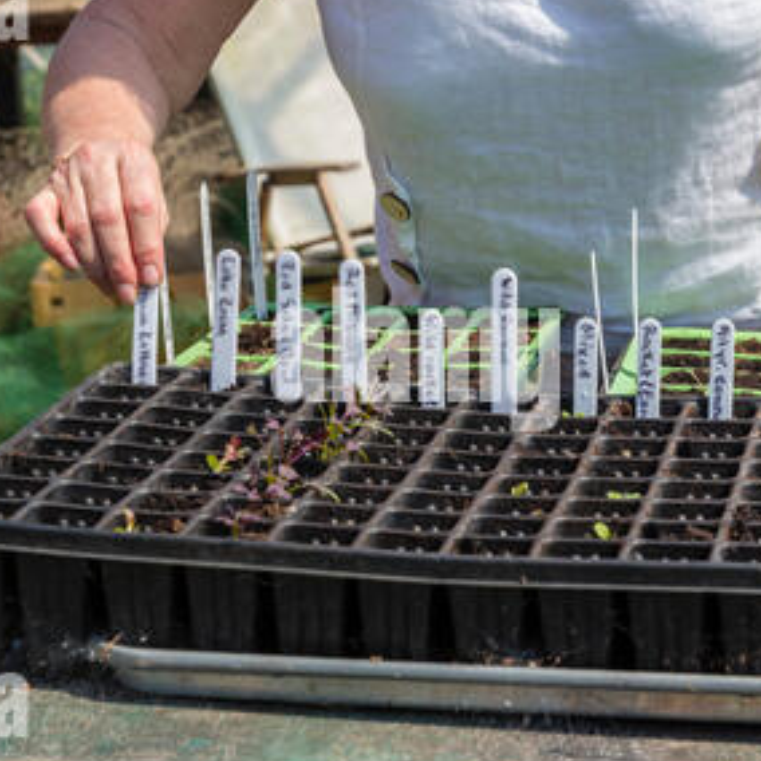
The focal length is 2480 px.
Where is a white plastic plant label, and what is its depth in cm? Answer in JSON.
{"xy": [288, 328], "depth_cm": 141.7}
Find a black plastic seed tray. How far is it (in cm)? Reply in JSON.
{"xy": [475, 537], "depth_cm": 123.8}
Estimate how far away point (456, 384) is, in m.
1.434
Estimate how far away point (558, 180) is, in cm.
150.3
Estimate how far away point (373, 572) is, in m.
1.215
